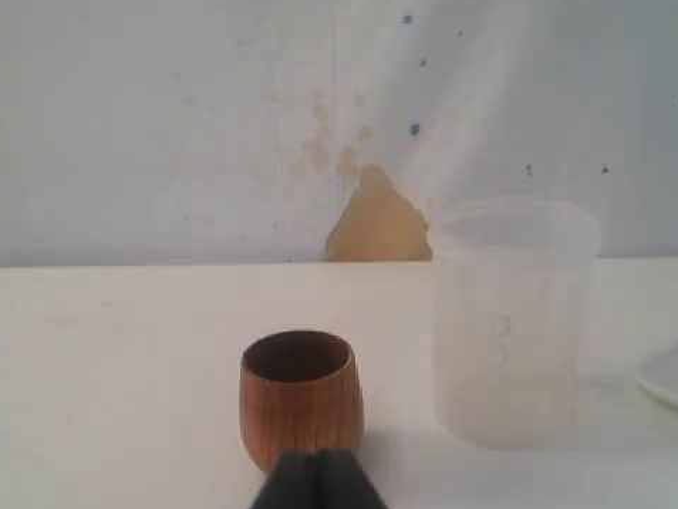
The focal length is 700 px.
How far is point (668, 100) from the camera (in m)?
0.68
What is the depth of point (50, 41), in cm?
69.5
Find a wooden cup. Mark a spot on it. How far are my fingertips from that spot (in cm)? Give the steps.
Where the fingertips would meet: pixel (312, 489), depth ≈ 12.0 cm
Wooden cup: pixel (300, 394), depth ≈ 36.7 cm
Forward = object depth - fingertip depth = 36.7 - 12.0 = 24.7 cm
Right of the fingertips ≈ -0.3 cm
Down from the fingertips ≈ 1.6 cm
Total distance = √(forward² + right² + down²) = √(24.7² + (-0.3)² + 1.6²) = 24.8 cm
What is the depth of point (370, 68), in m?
0.69
